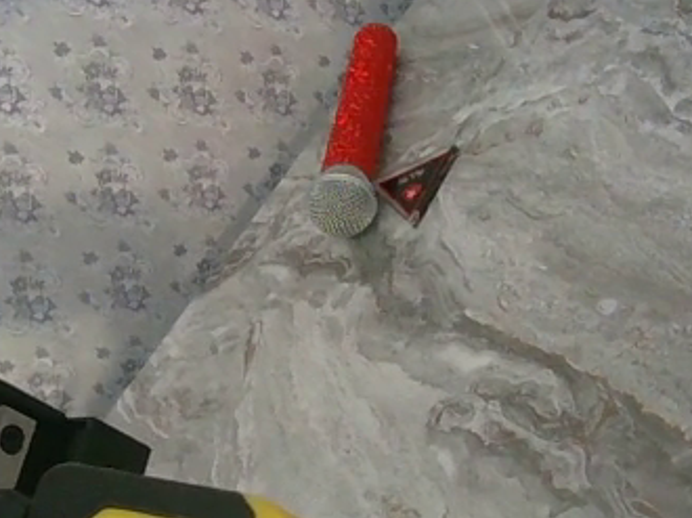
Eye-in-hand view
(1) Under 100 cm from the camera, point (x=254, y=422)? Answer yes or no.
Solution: Yes
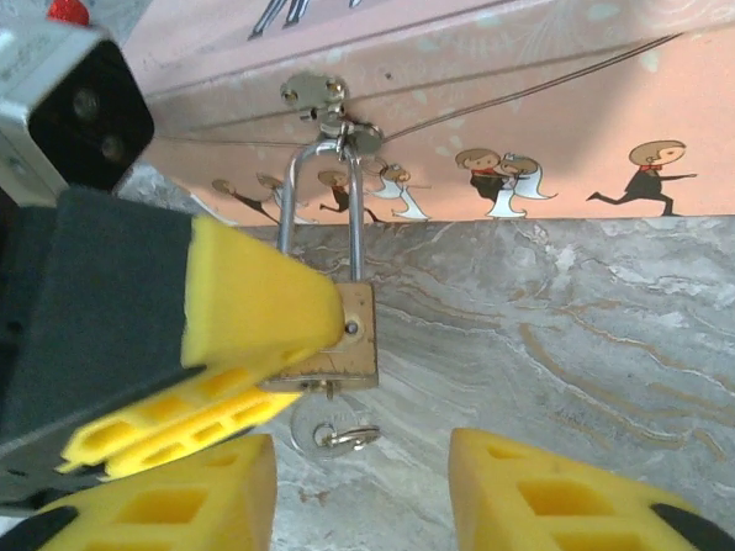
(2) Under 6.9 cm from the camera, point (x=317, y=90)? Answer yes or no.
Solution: No
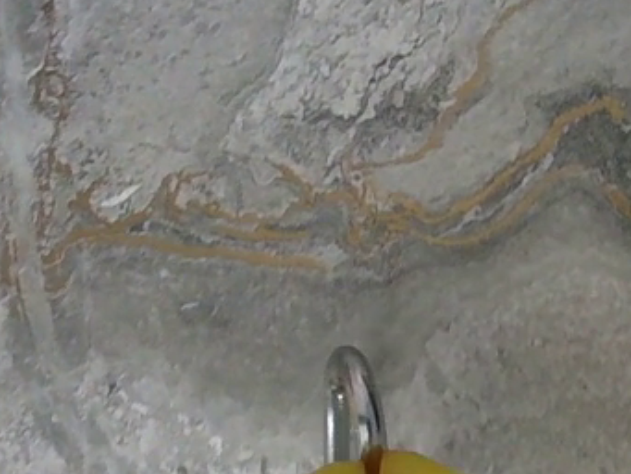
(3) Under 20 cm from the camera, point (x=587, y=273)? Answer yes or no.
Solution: Yes
